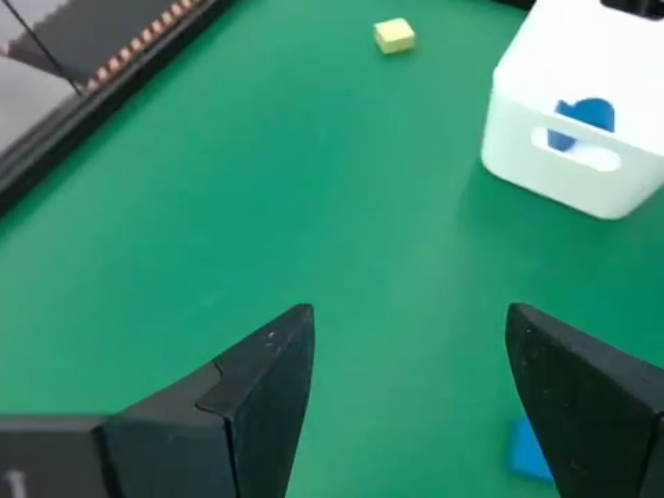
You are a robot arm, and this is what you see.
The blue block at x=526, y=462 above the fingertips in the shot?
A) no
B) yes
A) no

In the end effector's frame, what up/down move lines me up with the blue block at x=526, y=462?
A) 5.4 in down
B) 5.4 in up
A) 5.4 in down

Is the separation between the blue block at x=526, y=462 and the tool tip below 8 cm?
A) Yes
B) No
B) No

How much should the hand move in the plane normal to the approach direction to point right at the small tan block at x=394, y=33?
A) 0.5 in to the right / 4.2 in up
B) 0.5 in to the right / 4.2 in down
A) 0.5 in to the right / 4.2 in up

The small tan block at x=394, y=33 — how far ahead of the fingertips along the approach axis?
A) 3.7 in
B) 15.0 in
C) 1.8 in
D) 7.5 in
B) 15.0 in

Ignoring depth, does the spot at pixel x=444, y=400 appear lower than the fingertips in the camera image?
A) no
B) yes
B) yes

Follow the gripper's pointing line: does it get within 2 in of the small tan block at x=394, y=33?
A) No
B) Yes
A) No

